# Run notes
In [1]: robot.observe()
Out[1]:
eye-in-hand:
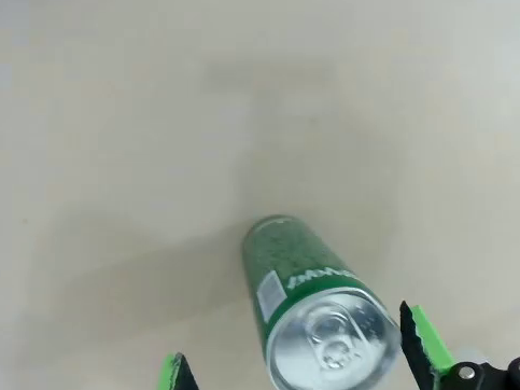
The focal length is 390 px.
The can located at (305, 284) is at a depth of 14 cm.
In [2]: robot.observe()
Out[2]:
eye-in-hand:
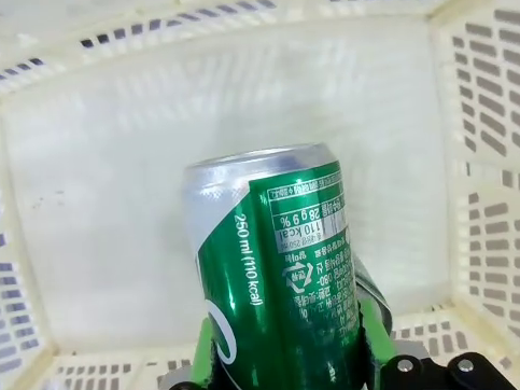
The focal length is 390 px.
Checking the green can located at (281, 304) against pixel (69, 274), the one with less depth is the green can located at (281, 304).
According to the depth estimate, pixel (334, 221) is 11 cm from the camera.
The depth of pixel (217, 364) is 12 cm.
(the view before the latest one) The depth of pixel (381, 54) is 25 cm.
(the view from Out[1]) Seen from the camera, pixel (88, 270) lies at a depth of 25 cm.
